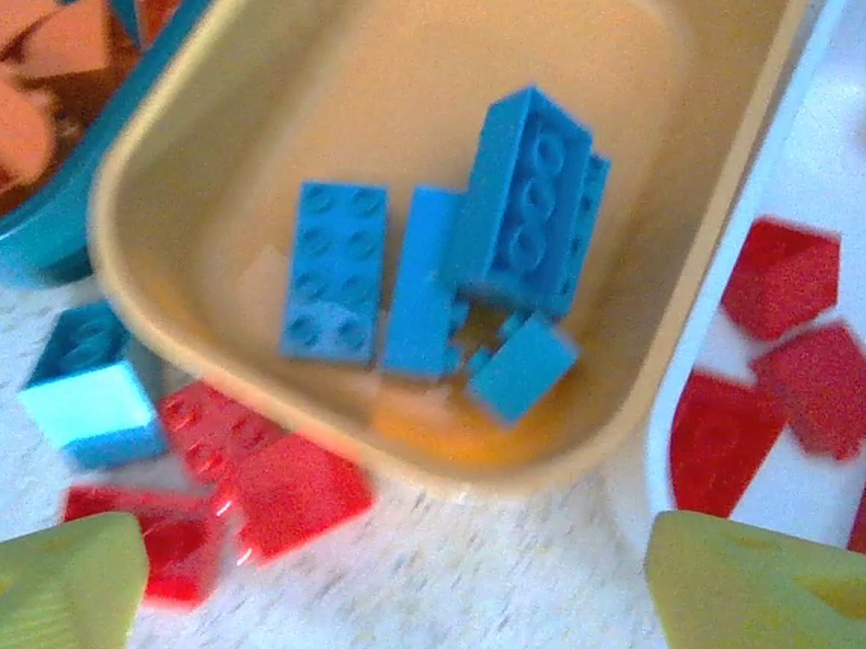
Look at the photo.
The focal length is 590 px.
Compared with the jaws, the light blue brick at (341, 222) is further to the left in the image.
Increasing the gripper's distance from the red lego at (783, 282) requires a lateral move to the left.
